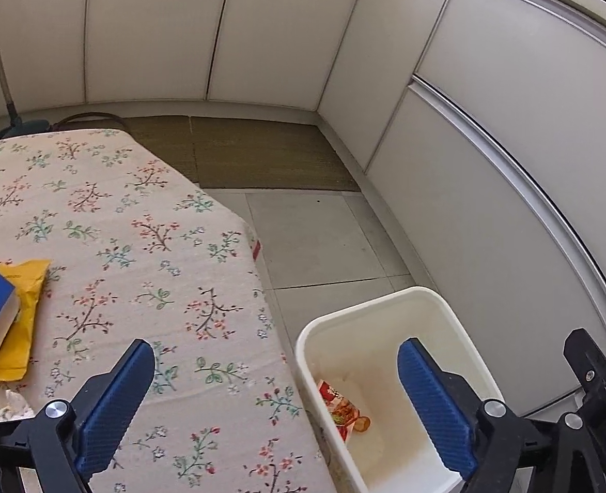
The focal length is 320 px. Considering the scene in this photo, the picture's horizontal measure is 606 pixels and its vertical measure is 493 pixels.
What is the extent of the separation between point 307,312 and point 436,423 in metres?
0.566

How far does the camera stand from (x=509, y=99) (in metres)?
0.450

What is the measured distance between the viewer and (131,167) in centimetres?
38.2

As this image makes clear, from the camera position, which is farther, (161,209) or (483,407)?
(161,209)

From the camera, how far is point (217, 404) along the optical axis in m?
0.228

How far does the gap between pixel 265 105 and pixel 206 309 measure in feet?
3.100

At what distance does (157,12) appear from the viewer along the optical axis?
64.5 cm

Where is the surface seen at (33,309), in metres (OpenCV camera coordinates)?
(-0.233, 0.053, 0.200)

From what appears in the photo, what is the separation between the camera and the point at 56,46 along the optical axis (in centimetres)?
57.0

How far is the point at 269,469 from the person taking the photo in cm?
20.4

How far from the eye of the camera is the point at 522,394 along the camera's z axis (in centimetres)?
43.9

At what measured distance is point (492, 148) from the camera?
0.506 metres

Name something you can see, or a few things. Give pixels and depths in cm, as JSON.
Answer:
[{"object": "white bin", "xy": [382, 302], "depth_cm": 35.2}, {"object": "floral tablecloth", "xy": [123, 230], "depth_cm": 30.8}, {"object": "yellow packet", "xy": [24, 314], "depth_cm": 19.2}, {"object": "red wrapper", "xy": [338, 406], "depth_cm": 44.1}, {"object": "brown mat", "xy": [258, 158], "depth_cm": 93.8}]

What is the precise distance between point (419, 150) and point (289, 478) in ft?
2.267

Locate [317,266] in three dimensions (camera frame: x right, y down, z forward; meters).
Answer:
(0.034, 0.044, 0.725)

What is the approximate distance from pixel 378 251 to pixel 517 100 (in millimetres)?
514

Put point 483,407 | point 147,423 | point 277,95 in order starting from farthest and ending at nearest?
point 277,95
point 147,423
point 483,407

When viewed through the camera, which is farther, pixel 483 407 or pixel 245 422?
pixel 245 422
